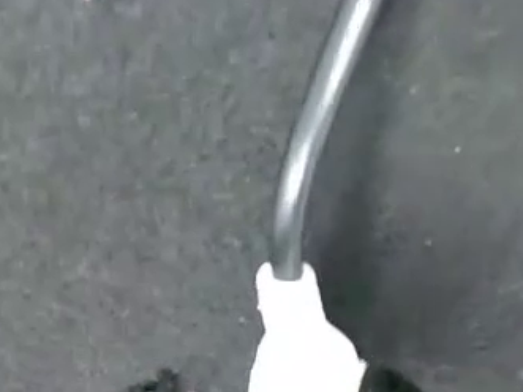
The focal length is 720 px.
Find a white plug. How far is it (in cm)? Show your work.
Location: (305, 376)
Edge pixels: (258, 352), (359, 359)
Size in the image = sqrt((359 - 258)^2 + (359 - 352)^2) = 101 px
True size: about 1.8 cm
Distance = focal length * true size / size in the image = 720 * 1.8 / 101 = 12.8 cm
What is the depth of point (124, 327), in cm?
14.9
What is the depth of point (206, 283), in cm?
14.0
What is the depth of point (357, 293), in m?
0.137
